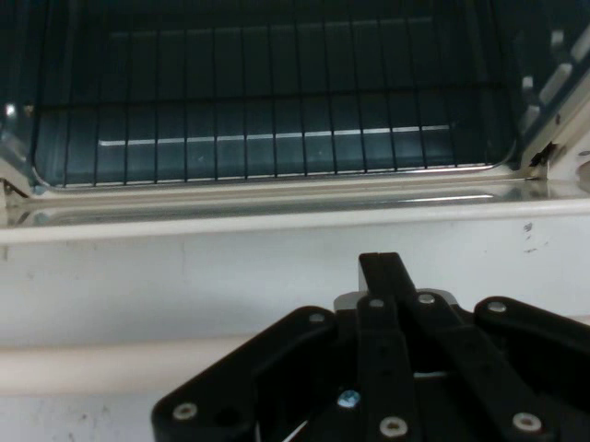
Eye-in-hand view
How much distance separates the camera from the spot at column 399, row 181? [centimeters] ~41.8 cm
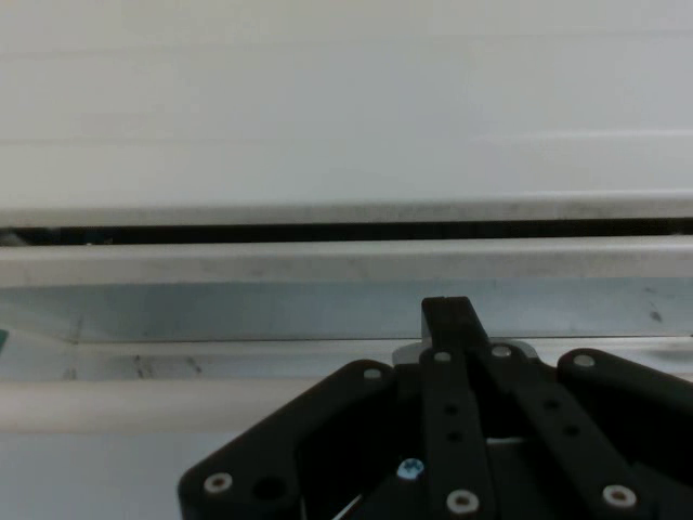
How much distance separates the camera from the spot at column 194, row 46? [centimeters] ~19.7 cm
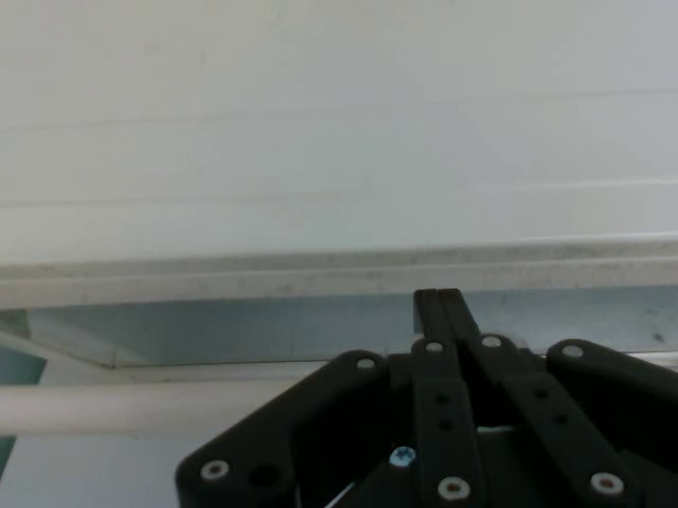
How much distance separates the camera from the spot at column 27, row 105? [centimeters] ~22.8 cm
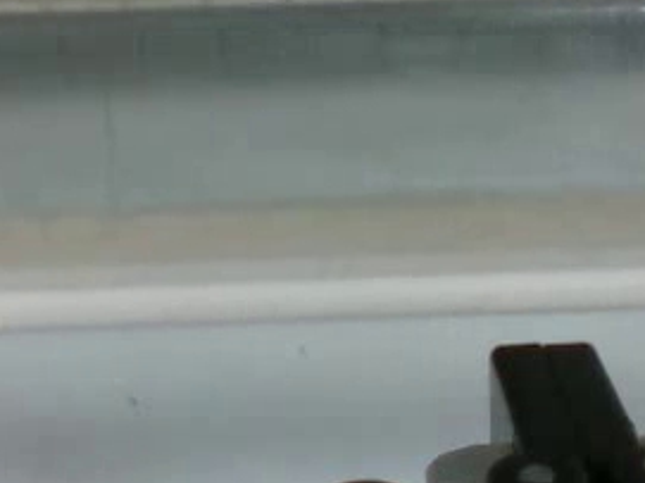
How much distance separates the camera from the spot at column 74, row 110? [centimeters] ~40.3 cm
